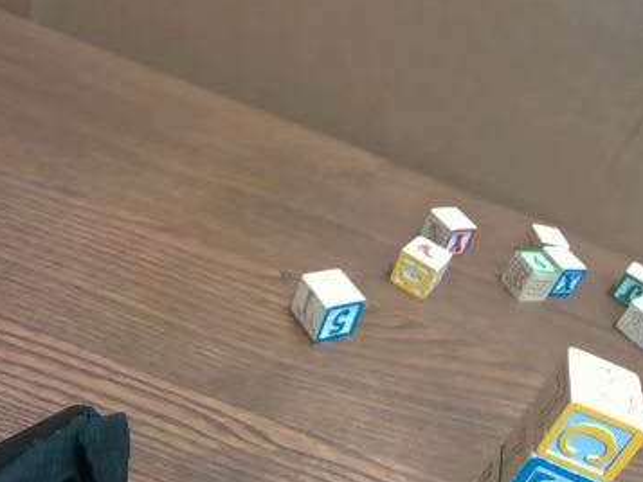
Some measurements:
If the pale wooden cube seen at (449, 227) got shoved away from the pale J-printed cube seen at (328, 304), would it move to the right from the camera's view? yes
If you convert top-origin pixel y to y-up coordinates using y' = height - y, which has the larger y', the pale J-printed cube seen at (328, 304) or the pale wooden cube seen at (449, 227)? the pale wooden cube
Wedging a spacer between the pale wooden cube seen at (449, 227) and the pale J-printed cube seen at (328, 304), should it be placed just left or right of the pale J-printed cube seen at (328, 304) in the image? right
